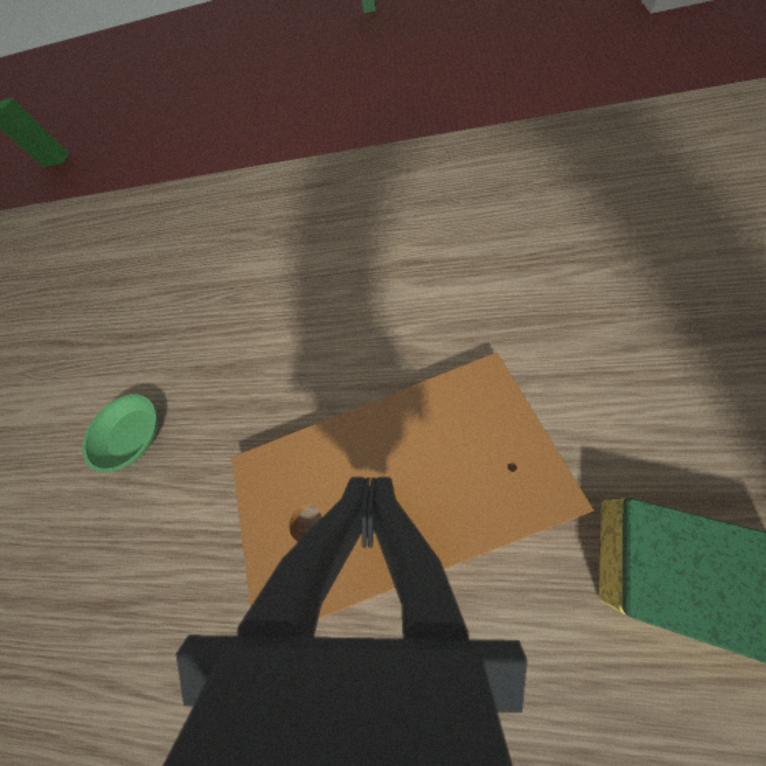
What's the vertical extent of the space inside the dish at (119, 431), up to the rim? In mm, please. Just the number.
11
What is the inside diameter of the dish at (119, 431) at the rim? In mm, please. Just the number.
60
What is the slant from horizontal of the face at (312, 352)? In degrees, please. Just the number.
0
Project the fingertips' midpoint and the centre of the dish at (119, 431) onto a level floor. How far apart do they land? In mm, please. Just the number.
225
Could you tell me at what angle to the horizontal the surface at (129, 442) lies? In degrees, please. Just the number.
0
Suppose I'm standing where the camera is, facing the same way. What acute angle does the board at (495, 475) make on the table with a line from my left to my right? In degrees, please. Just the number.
20
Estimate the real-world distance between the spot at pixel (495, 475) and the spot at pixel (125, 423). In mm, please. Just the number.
308
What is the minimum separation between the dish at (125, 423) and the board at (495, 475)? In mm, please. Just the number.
76
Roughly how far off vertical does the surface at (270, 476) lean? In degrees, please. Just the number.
90
